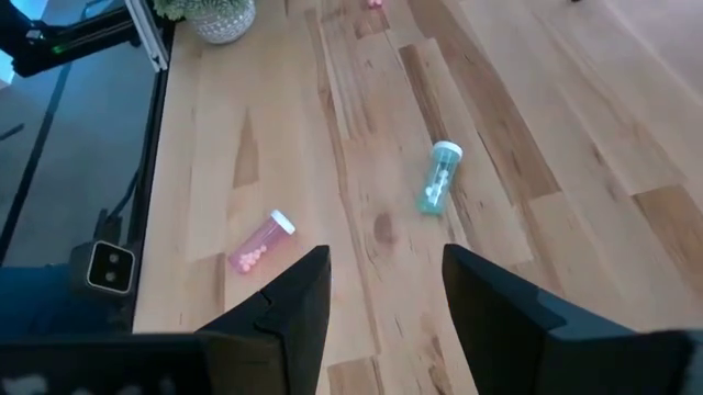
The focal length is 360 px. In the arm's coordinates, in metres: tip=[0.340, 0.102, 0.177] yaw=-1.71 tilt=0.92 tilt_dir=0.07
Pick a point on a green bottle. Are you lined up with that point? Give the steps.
Green bottle: pixel (439, 177)
Spot straight below the gripper: (436, 346)
Offset right in the picture: about 0.018 m
Offset up in the picture: about 0.138 m
Picture right, in the arm's axes = (cos(yaw), sin(yaw)) = (cos(-1.71), sin(-1.71)) = (-0.139, -0.990)
Picture up, in the arm's axes = (-sin(yaw), cos(yaw)) = (0.990, -0.139)
Move = offset right * picture right + offset up * picture up = 0.018 * (-0.139, -0.990) + 0.138 * (0.990, -0.139) = (0.134, -0.037) m
New position = tip + move = (0.340, 0.102) + (0.134, -0.037) = (0.474, 0.065) m
Length of the move = sqrt(0.134^2 + (-0.037)^2) = 0.139 m
Lined up (within 0.02 m)? 0.139 >= 0.02, so no
